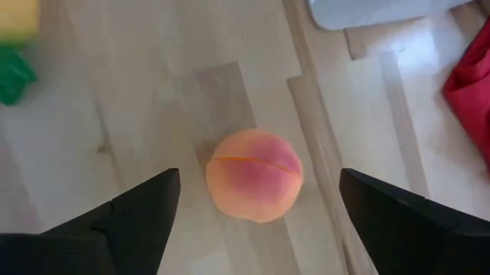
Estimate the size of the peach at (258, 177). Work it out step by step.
Physical span: about 5.2 cm
Opposite edges: (210, 159), (299, 192)
Span in the image = sqrt((299 - 210)^2 + (192 - 159)^2) = 95 px
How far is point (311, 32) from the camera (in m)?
0.176
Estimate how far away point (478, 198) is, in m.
0.225
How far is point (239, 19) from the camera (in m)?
0.161
